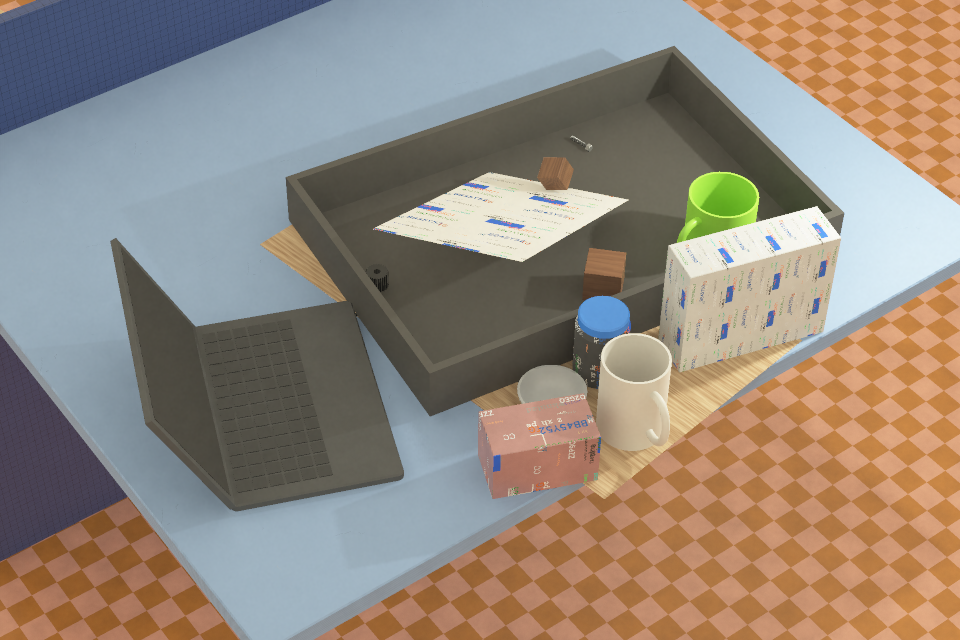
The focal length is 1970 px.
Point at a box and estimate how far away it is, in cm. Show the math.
Location: (748, 288)
Opposite edges: (661, 312), (835, 266)
Apparent size = √((835 − 661)² + (312 − 266)²) = 180 px
Actual size ≈ 21.7 cm
Distance from the camera = focal length × actual size ÷ apparent size = 1970 × 21.7 ÷ 180 = 237.5 cm
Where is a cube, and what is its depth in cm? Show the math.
Location: (603, 273)
Opposite edges: (584, 273), (623, 277)
Apparent size = √((623 − 584)² + (277 − 273)²) = 39 px
Actual size ≈ 4.9 cm
Distance from the camera = focal length × actual size ÷ apparent size = 1970 × 4.9 ÷ 39 = 247.5 cm
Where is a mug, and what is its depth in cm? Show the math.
Location: (634, 392)
Opposite edges: (632, 450), (635, 333)
Apparent size = √((635 − 632)² + (450 − 333)²) = 117 px
Actual size ≈ 13.8 cm
Distance from the camera = focal length × actual size ÷ apparent size = 1970 × 13.8 ÷ 117 = 232.4 cm
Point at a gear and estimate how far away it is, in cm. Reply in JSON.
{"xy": [378, 276], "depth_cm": 249.8}
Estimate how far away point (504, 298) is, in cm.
250.6
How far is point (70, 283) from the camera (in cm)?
252.1
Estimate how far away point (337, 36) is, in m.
2.899
